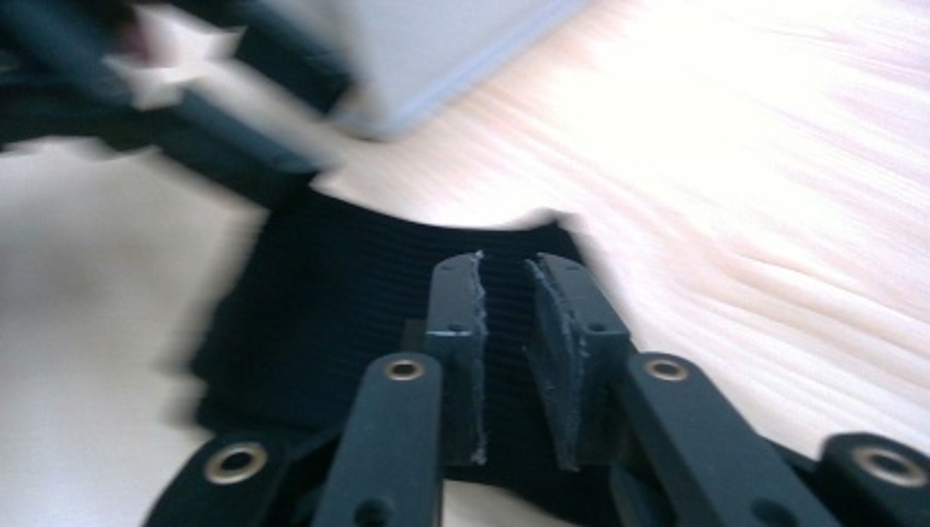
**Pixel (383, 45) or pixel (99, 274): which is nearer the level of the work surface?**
Pixel (99, 274).

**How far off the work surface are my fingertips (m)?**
~0.048 meters.

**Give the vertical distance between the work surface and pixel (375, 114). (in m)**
~0.015 meters.

